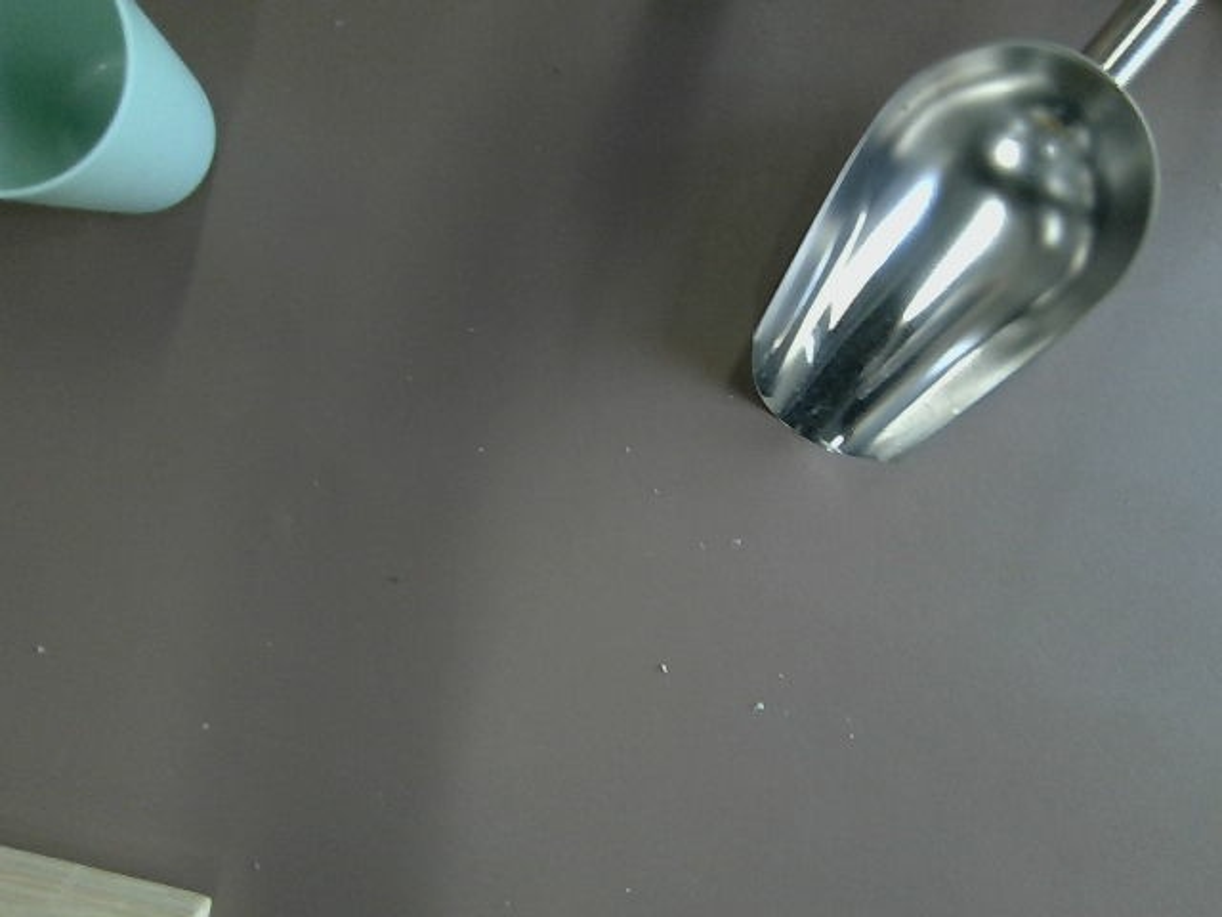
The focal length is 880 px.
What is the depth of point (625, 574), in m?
0.337
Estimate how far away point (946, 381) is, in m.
0.318
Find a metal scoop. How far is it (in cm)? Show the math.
Position in the image: (990, 205)
Opposite edges: (869, 131), (1106, 289)
Size in pixels = √((1106 - 869)² + (289 - 131)²) = 285 px
Physical size ≈ 9.9 cm
Depth = focal length · physical size / size in pixels = 880 · 9.9 / 285 = 30.6 cm
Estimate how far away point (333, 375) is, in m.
0.326
